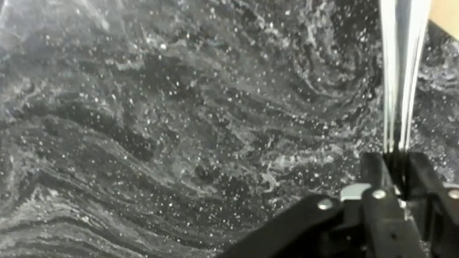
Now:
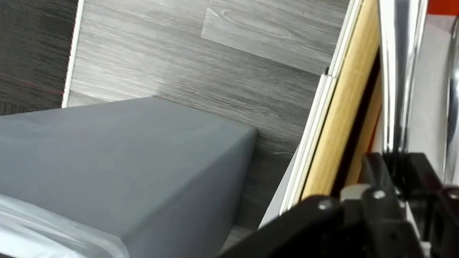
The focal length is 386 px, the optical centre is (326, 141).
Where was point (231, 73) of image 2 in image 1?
out of view
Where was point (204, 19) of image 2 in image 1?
out of view
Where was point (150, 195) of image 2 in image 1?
out of view
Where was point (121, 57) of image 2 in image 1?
out of view
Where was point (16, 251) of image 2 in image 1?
out of view
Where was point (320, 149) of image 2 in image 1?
out of view
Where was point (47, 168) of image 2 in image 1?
out of view
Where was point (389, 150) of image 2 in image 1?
moved
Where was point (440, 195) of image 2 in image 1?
on the gripper
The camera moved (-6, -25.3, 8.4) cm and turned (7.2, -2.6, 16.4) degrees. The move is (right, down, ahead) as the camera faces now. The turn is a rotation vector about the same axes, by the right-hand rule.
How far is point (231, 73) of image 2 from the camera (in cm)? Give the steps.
Same point in image 1: out of view, so can't triangulate
Estimated depth ~ 97.4 cm
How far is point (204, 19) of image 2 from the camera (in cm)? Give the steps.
Same point in image 1: out of view, so can't triangulate
Estimated depth ~ 94.6 cm
